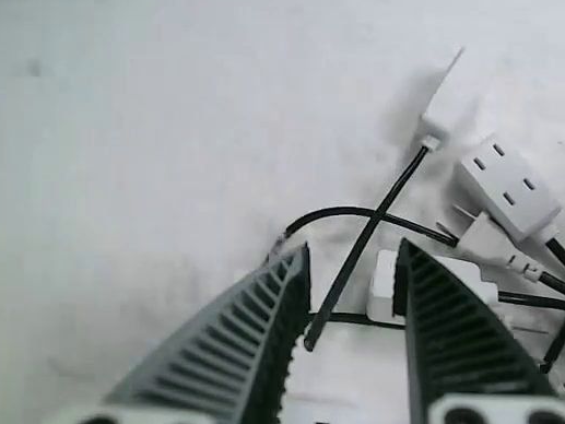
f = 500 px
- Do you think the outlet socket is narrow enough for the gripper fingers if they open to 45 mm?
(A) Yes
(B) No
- (A) Yes
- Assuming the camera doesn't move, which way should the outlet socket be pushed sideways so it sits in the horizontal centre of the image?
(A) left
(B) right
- (A) left
